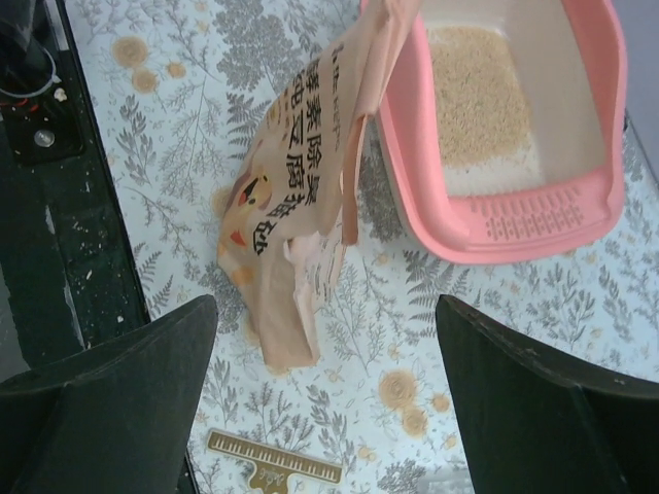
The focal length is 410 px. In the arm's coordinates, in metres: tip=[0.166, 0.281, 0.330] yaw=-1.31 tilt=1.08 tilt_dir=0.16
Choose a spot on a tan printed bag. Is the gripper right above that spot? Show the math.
Tan printed bag: pixel (289, 221)
Where the gripper would land: (290, 318)
Offset right in the image ≈ -0.004 m
Offset up in the image ≈ 0.066 m
Image right, in the arm's axes = (cos(yaw), sin(yaw)) = (cos(-1.31), sin(-1.31)) = (0.258, -0.966)
Image up, in the arm's axes = (-sin(yaw), cos(yaw)) = (0.966, 0.258)
Move = offset right × image right + offset up × image up = -0.004 × (0.258, -0.966) + 0.066 × (0.966, 0.258) = (0.063, 0.021) m
Target = tip + move = (0.166, 0.281) + (0.063, 0.021) = (0.229, 0.302) m
Distance to move = √(0.063² + 0.021²) = 0.066 m
Lined up (within 0.02 m)? 0.066 ≥ 0.02, so no
